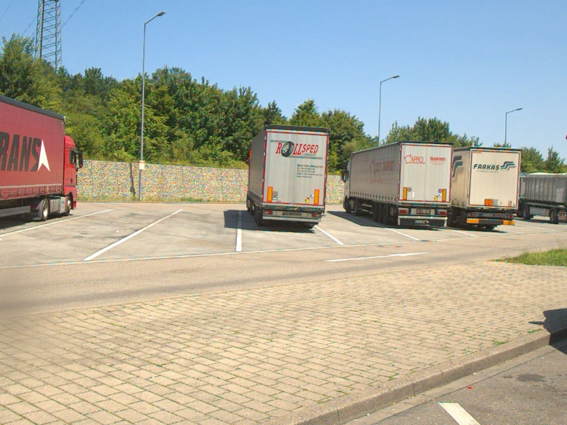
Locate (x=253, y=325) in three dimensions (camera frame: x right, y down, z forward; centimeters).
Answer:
(-33, 116, 729)

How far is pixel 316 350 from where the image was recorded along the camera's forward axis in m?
6.30

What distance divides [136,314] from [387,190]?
27857mm

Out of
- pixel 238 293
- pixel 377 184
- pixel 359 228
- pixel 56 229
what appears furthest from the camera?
pixel 377 184

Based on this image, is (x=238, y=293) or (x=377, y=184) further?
(x=377, y=184)

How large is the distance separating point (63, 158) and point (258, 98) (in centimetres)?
3596

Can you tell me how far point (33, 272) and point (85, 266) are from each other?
1.46 meters

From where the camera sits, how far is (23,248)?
16.9 metres

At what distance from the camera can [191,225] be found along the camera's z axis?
2728 centimetres

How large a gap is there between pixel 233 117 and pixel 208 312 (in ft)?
171

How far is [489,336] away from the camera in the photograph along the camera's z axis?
24.0 feet

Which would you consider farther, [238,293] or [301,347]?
[238,293]

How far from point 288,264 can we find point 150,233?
913 cm

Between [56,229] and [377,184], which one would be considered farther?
[377,184]

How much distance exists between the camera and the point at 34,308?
8.52 meters

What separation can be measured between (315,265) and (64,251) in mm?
6366

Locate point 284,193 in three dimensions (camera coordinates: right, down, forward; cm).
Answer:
(5, -72, 2693)

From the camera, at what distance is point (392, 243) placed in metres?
23.6

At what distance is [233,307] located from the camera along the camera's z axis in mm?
8402

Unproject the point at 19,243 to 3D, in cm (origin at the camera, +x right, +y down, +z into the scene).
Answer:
(-708, 80, 1783)

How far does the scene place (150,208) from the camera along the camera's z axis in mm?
39154

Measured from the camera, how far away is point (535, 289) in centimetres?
1098

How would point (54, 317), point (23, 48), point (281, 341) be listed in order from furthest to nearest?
point (23, 48) → point (54, 317) → point (281, 341)
